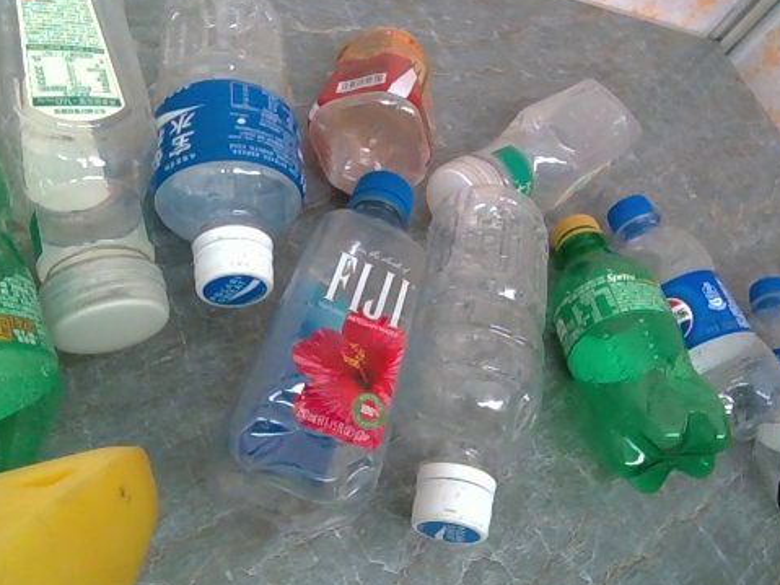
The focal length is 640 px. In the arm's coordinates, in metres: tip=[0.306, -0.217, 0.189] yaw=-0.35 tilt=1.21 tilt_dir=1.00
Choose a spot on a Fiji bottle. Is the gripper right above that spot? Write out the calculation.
Fiji bottle: pixel (341, 362)
Where the gripper would land: below the image
Offset right in the image ~ 0.016 m
Offset up in the image ~ 0.082 m
Image right, in the arm's axes = (cos(yaw), sin(yaw)) = (cos(-0.35), sin(-0.35)) = (0.939, -0.343)
Image up, in the arm's axes = (-sin(yaw), cos(yaw)) = (0.343, 0.939)
Move = offset right * image right + offset up * image up = 0.016 * (0.939, -0.343) + 0.082 * (0.343, 0.939) = (0.043, 0.072) m
Target = tip + move = (0.306, -0.217) + (0.043, 0.072) = (0.349, -0.145) m
Length of the move = sqrt(0.043**2 + 0.072**2) = 0.084 m
Lined up (within 0.02 m)? 0.084 >= 0.02, so no
